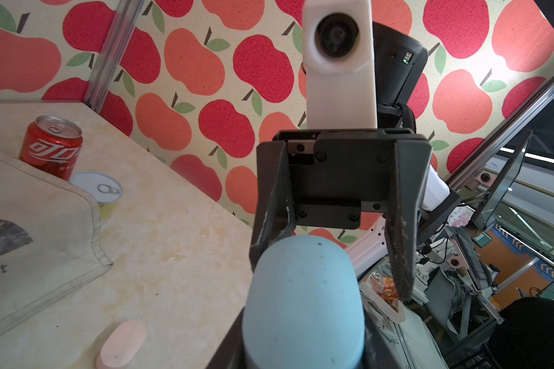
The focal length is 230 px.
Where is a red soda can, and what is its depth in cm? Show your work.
Pixel: (51, 146)
Edges: (42, 170), (61, 119)
Span in pixels = sqrt((61 - 42)^2 + (170 - 119)^2) = 54 px
Actual span: about 8.6 cm
Distance = focal length * actual span / span in pixels = 230 * 8.6 / 54 = 36.6 cm
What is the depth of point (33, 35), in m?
0.497
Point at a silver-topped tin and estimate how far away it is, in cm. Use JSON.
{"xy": [98, 190], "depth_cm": 40.4}
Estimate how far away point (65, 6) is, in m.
0.515
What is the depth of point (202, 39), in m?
0.654
